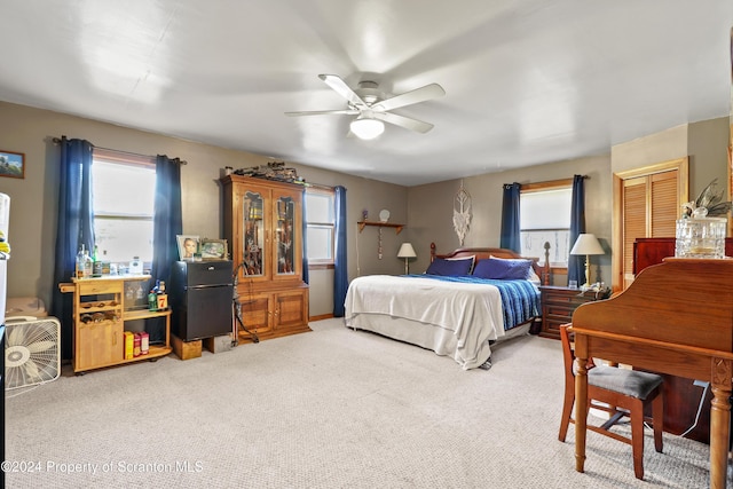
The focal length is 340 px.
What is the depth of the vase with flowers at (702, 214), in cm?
152.7
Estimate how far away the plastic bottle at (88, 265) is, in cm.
329.7
